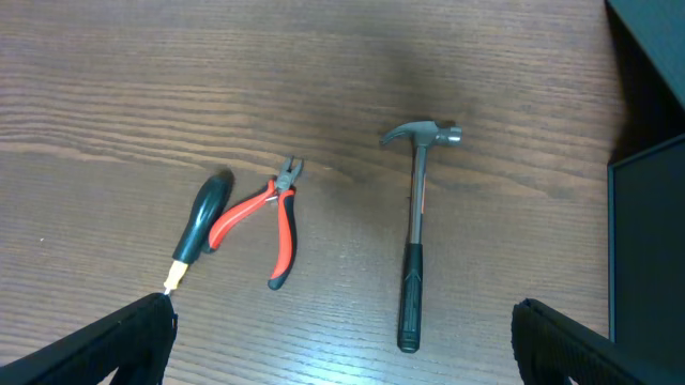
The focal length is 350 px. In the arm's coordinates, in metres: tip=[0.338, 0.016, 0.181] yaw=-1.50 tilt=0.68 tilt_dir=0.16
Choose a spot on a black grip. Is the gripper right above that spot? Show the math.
Black grip: at (412, 273)
Spot straight below the gripper: (361, 287)
Offset right in the image: about 0.040 m
Offset up in the image: about 0.011 m
Image right, in the arm's axes = (cos(yaw), sin(yaw)) = (cos(-1.50), sin(-1.50)) = (0.071, -0.997)
Image up, in the arm's axes = (-sin(yaw), cos(yaw)) = (0.997, 0.071)
Move = offset right * image right + offset up * image up = 0.040 * (0.071, -0.997) + 0.011 * (0.997, 0.071) = (0.014, -0.039) m
Goal = tip + move = (0.338, 0.016) + (0.014, -0.039) = (0.352, -0.023) m
Distance to move = sqrt(0.014^2 + (-0.039)^2) = 0.041 m
Lined up (within 0.02 m)? 0.041 >= 0.02, so no
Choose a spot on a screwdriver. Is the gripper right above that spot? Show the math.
Screwdriver: at (210, 202)
Spot straight below the gripper: (361, 287)
Offset right in the image: about -0.124 m
Offset up in the image: about 0.067 m
Image right, in the arm's axes = (cos(yaw), sin(yaw)) = (cos(-1.50), sin(-1.50)) = (0.071, -0.997)
Image up, in the arm's axes = (-sin(yaw), cos(yaw)) = (0.997, 0.071)
Move = offset right * image right + offset up * image up = -0.124 * (0.071, -0.997) + 0.067 * (0.997, 0.071) = (0.058, 0.128) m
Goal = tip + move = (0.338, 0.016) + (0.058, 0.128) = (0.396, 0.144) m
Distance to move = sqrt(0.058^2 + 0.128^2) = 0.141 m
Lined up (within 0.02 m)? 0.141 >= 0.02, so no
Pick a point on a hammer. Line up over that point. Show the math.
Hammer: at (426, 135)
Spot straight below the gripper: (361, 287)
Offset right in the image: about 0.055 m
Offset up in the image: about 0.123 m
Image right, in the arm's axes = (cos(yaw), sin(yaw)) = (cos(-1.50), sin(-1.50)) = (0.071, -0.997)
Image up, in the arm's axes = (-sin(yaw), cos(yaw)) = (0.997, 0.071)
Move = offset right * image right + offset up * image up = 0.055 * (0.071, -0.997) + 0.123 * (0.997, 0.071) = (0.127, -0.046) m
Goal = tip + move = (0.338, 0.016) + (0.127, -0.046) = (0.465, -0.030) m
Distance to move = sqrt(0.127^2 + (-0.046)^2) = 0.135 m
Lined up before the move (within 0.02 m)? 0.135 >= 0.02, so no
